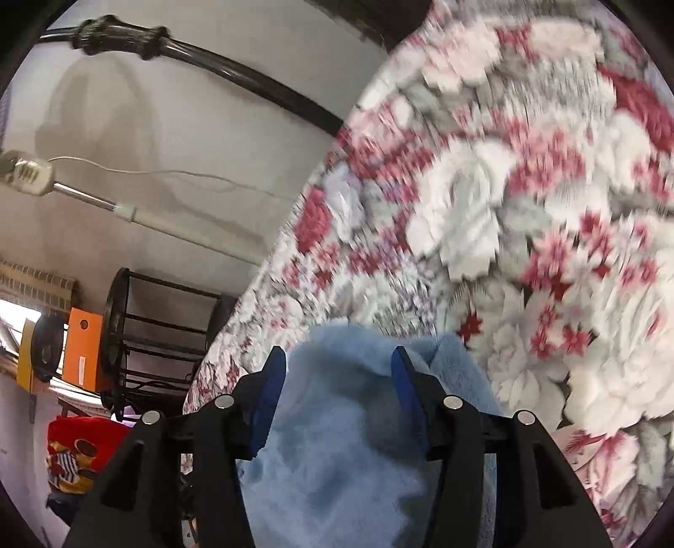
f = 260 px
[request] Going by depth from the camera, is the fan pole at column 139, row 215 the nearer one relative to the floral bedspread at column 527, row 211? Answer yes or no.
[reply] No.
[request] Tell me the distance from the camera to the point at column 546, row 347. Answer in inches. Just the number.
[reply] 3.9
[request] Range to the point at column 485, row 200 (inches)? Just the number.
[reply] 5.4
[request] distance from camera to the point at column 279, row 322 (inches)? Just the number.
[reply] 11.7
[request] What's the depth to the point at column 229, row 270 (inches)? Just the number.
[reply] 33.7
